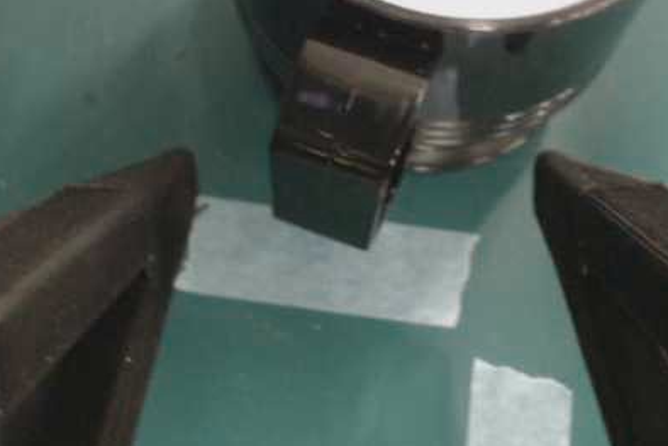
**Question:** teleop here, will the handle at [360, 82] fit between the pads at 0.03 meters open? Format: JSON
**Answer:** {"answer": true}

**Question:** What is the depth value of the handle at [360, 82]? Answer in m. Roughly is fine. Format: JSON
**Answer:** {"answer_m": 0.13}

